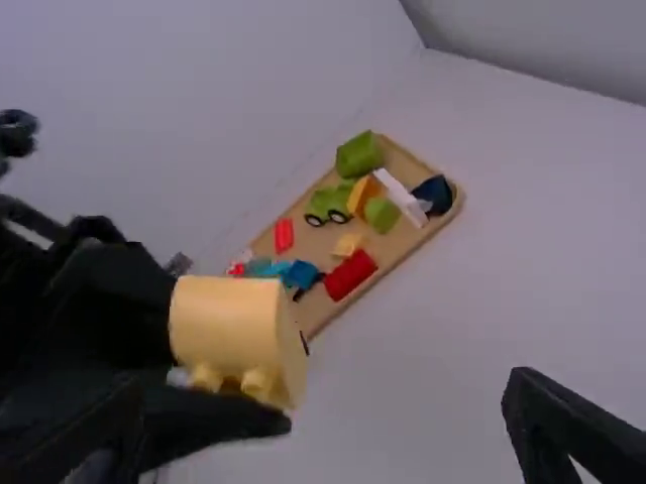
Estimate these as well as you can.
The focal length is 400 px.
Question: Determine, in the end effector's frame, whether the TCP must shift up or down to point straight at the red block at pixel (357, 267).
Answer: It's down in the gripper's frame.

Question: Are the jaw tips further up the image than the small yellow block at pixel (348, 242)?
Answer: No.

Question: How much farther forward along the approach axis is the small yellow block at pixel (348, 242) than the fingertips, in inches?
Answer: Approximately 15.1 inches.

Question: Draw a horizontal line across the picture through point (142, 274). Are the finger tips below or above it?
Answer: The finger tips appear below point (142, 274) in the picture.

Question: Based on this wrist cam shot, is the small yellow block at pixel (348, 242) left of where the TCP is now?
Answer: No

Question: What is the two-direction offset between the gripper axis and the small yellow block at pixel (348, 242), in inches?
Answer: Shift 1.1 inches right and 5.6 inches down.

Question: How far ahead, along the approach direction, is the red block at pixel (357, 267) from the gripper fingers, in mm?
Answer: It's 336 millimetres.

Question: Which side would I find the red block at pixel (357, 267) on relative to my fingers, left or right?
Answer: My answer: right.

